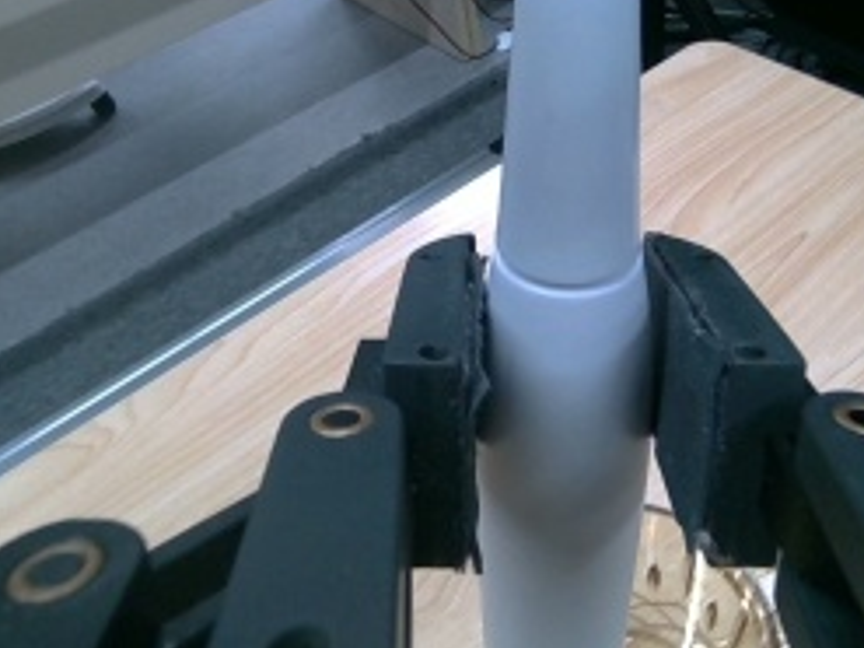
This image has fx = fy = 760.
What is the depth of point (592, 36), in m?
0.079
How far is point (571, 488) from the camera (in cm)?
9.6
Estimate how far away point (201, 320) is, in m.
1.314
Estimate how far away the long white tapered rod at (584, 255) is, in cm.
8.7
